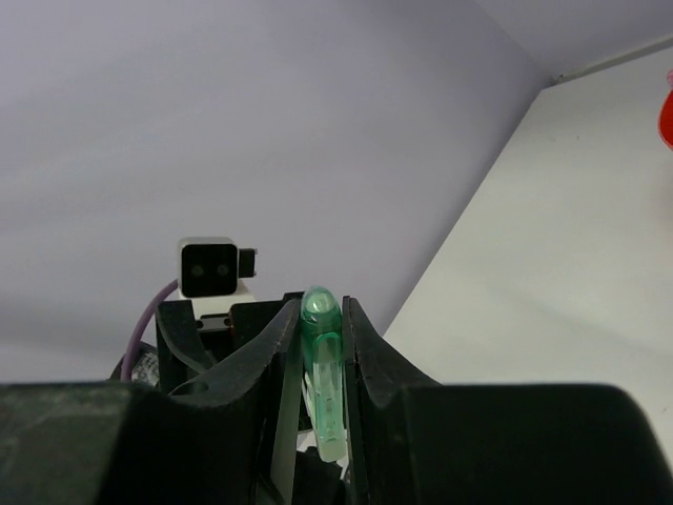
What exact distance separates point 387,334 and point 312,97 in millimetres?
442

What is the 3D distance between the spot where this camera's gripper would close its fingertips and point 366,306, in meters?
0.643

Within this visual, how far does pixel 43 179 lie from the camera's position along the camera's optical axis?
601mm

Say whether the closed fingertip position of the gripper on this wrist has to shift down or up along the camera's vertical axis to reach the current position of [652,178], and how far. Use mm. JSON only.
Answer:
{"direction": "up", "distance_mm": 105}

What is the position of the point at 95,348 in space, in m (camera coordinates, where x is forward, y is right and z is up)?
(0.659, -0.389, -0.149)

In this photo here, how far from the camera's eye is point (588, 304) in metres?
0.433

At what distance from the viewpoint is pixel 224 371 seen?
0.084 metres

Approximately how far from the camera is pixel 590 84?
0.661 meters

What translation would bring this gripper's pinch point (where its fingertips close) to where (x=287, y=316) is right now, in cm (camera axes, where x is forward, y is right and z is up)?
(-2.5, -1.0, 0.1)

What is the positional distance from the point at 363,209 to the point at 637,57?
1.540ft

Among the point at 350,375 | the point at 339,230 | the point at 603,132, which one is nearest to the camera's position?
the point at 350,375

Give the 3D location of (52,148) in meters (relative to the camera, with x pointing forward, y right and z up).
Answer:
(0.599, -0.418, 0.156)

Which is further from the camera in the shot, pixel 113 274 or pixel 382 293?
pixel 382 293

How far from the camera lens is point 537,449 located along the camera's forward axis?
0.030 meters

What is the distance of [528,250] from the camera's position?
0.562 metres

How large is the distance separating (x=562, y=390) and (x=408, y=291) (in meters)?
0.779

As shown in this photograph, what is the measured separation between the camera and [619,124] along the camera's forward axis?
0.549 meters

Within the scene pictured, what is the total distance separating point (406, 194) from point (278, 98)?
0.283 metres

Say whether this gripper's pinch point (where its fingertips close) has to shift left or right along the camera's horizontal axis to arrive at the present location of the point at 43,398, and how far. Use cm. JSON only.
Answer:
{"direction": "left", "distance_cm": 1.9}

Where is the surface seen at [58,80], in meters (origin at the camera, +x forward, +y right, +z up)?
(0.591, -0.403, 0.252)

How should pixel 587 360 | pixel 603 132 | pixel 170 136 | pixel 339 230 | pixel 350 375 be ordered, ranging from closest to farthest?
pixel 350 375 < pixel 587 360 < pixel 603 132 < pixel 170 136 < pixel 339 230

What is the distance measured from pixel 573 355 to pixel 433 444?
1.492 ft

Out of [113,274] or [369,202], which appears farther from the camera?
[369,202]

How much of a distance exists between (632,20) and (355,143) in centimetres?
42.8

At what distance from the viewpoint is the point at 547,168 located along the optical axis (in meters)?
0.631

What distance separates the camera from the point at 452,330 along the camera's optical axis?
60.7 centimetres

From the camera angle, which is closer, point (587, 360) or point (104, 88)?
point (587, 360)
